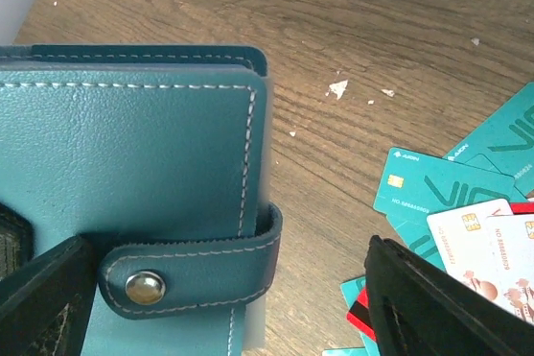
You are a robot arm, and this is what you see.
Q1. In this photo, with respect to the card holder at (129,149), does the teal card at (420,185) appear left or right?
A1. right

Q2. Which horizontal direction in the frame leads the snap strap at (147,281) to the teal card at (420,185)?
A2. right

Q3. When the teal card at (420,185) is the comparison point, does the card holder at (129,149) sit closer to the camera or farther from it?
A3. closer

Q4. With respect to the image's vertical axis, is the snap strap at (147,281) displaced down or up from the card holder at (129,149)?
A4. down

Q5. i need to know: does the teal card at (420,185) go farther from the camera or closer to the camera when it's moved to the snap strap at (147,281)?
A5. closer

